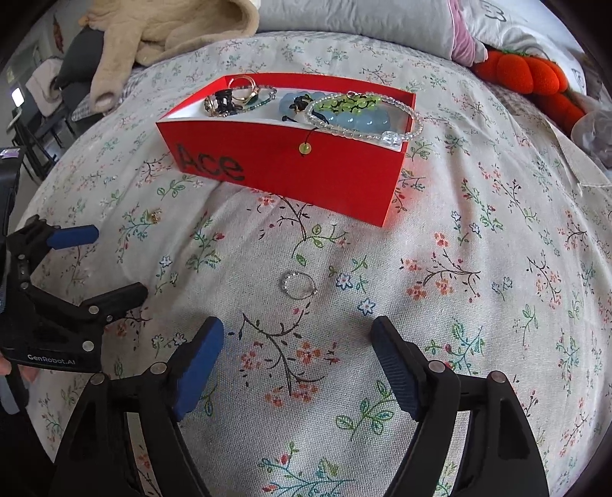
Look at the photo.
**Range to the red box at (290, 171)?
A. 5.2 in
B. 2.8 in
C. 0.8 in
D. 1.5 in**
A

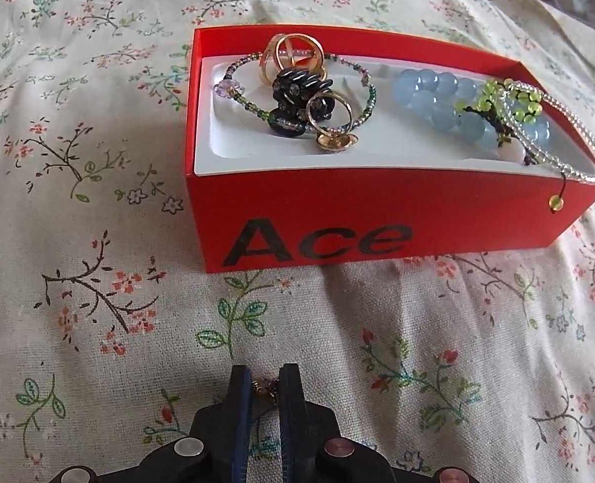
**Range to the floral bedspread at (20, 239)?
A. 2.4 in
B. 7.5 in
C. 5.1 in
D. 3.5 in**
C

